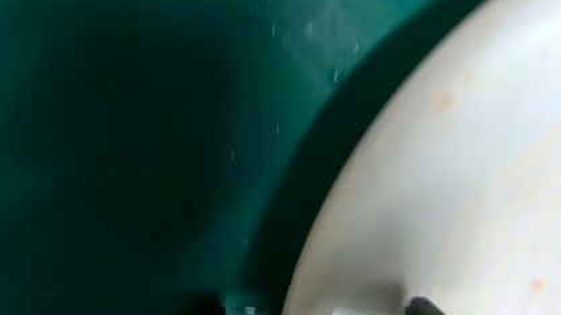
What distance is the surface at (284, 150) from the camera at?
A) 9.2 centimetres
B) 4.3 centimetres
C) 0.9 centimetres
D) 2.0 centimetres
A

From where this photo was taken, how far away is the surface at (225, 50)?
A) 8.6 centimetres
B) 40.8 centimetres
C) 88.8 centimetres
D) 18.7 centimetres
A

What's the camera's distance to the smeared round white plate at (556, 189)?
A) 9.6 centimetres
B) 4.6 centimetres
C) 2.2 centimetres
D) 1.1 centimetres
A

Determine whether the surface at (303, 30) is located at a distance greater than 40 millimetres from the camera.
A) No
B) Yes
B

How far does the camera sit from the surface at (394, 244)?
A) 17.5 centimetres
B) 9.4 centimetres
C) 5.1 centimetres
B

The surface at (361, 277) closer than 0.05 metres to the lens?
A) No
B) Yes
A

